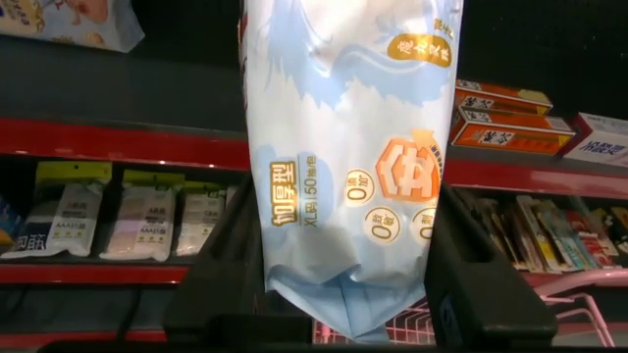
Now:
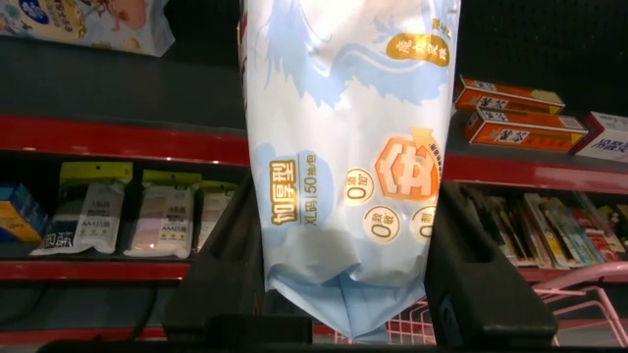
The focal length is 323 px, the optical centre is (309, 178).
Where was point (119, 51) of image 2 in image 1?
[83, 46]
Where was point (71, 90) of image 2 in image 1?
[25, 87]
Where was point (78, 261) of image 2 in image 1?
[50, 264]
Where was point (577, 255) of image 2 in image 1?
[569, 259]
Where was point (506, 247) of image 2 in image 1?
hidden
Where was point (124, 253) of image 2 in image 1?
[99, 256]
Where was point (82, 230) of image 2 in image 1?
[56, 233]
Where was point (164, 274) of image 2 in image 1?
[141, 277]
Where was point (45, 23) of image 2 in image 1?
[1, 15]
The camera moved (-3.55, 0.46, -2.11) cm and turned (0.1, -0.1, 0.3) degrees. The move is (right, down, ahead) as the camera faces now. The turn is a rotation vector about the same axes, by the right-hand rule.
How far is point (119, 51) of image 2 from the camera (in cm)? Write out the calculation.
In image 1: (83, 46)
Lens distortion: small
With the camera's turn undone = (83, 46) rotated by (-0.1, 0.1, -0.3) degrees = (83, 48)
Disparity in x = 83 - 119 = -36 px
Pixels from centre = 83 - 309 = -226 px
Depth = (focal length * move right - pixels from centre * move ahead) / disparity = (323 * (-3.55) - (-226) * (-2.11)) / (-36) = (-1146.65 - 476.86) / (-36) = -1623.51 / (-36) = 45.1 cm
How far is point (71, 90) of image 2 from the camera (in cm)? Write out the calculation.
In image 1: (25, 87)
Lens distortion: small
With the camera's turn undone = (25, 87) rotated by (-0.1, 0.1, -0.3) degrees = (26, 89)
Disparity in x = 26 - 71 = -45 px
Pixels from centre = 26 - 309 = -283 px
Depth = (focal length * move right - pixels from centre * move ahead) / disparity = (323 * (-3.55) - (-283) * (-2.11)) / (-45) = (-1146.65 - 597.13) / (-45) = -1743.78 / (-45) = 38.8 cm
